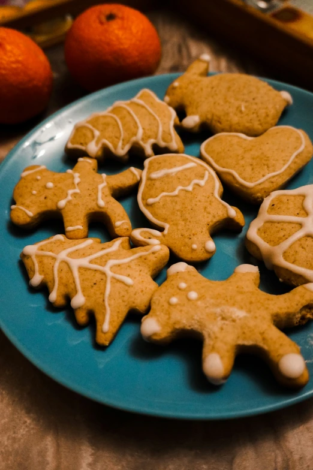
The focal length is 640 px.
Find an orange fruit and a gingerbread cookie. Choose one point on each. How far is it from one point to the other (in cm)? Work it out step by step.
Orange fruit: at (111, 45), depth ≈ 43.3 cm
Gingerbread cookie: at (96, 278), depth ≈ 34.6 cm
Difference across the image ≈ 15.2 cm
Depth difference = 43.3 - 34.6 = 8.7 cm
Total distance = sqrt(difference across the image^2 + depth difference^2) = sqrt(15.2^2 + 8.7^2) = 17.5 cm
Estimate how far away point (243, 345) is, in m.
0.32
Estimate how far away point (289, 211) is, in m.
0.36
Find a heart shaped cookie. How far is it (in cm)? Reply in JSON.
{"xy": [258, 159], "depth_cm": 38.4}
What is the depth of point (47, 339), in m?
0.34
